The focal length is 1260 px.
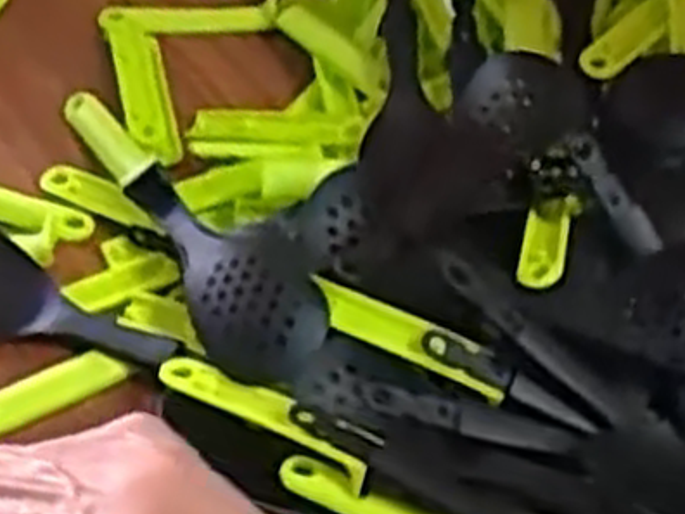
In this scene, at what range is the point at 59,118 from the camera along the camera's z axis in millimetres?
504

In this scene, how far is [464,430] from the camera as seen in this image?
1.252 feet

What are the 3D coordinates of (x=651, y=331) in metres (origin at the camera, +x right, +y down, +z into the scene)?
(0.097, 0.023, 0.400)

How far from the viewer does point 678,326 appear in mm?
398

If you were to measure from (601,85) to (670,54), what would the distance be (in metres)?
0.033

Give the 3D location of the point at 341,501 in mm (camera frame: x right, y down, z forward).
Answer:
(0, 72, 373)

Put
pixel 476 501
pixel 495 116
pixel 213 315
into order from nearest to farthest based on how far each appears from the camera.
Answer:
pixel 476 501
pixel 213 315
pixel 495 116

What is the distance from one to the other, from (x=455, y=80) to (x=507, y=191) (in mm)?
66

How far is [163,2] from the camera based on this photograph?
0.560m

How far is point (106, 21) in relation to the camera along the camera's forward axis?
1.794 feet

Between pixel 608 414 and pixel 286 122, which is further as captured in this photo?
pixel 286 122

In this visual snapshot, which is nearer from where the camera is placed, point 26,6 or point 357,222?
point 357,222

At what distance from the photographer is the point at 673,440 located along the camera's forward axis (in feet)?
1.277

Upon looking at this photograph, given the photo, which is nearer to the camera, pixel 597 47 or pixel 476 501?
pixel 476 501

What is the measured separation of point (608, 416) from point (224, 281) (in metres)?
0.128

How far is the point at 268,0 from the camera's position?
55.4cm

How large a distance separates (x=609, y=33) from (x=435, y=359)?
0.152m

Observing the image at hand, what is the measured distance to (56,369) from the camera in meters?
0.411

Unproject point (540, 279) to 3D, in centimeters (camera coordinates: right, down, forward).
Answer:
(6.3, 0.7, 40.5)

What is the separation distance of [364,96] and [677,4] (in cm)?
12.4

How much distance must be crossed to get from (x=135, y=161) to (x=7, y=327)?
8.7 centimetres

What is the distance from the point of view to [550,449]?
0.389 metres

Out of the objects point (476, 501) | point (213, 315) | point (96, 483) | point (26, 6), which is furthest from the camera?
point (26, 6)
